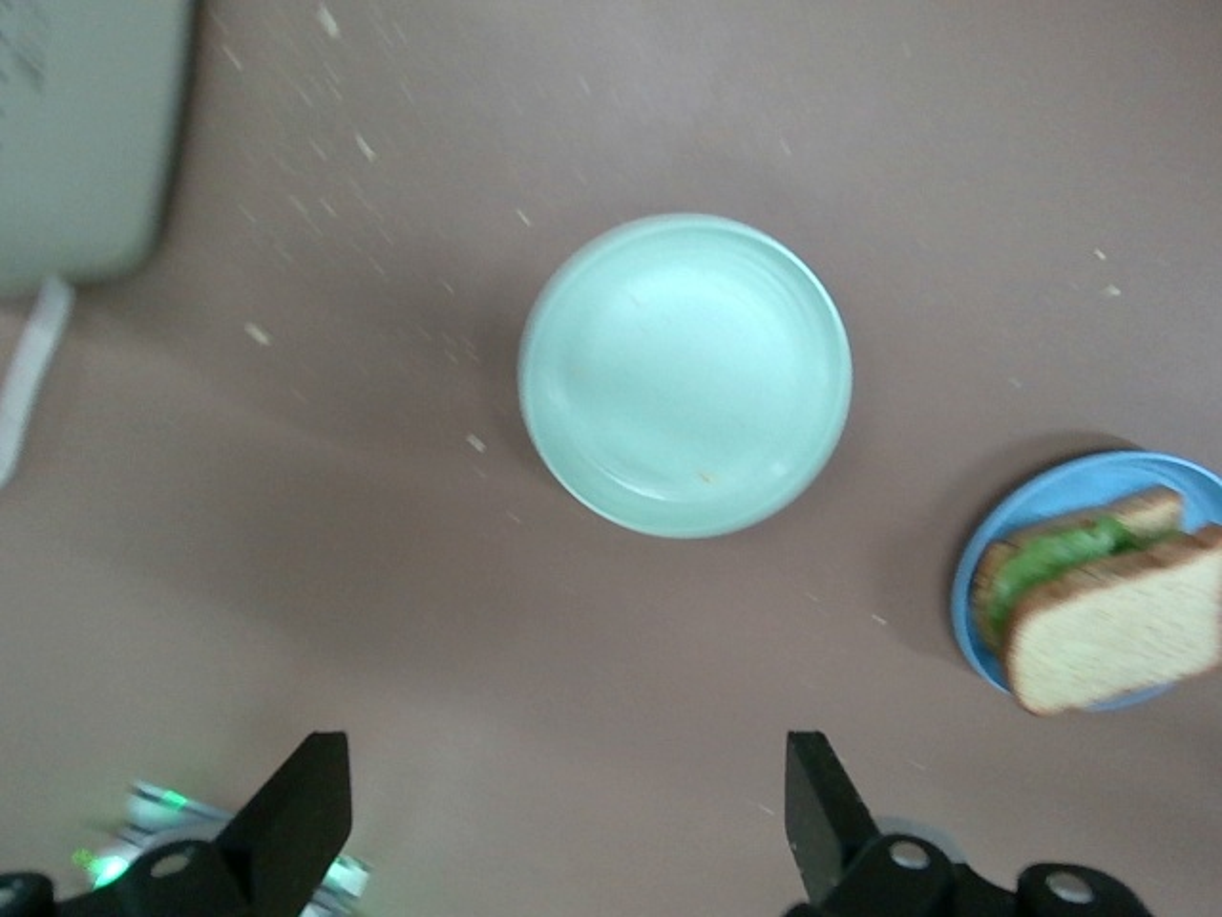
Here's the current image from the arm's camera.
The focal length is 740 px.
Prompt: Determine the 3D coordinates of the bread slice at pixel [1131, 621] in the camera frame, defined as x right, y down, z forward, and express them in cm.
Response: (32.4, 9.8, 46.2)

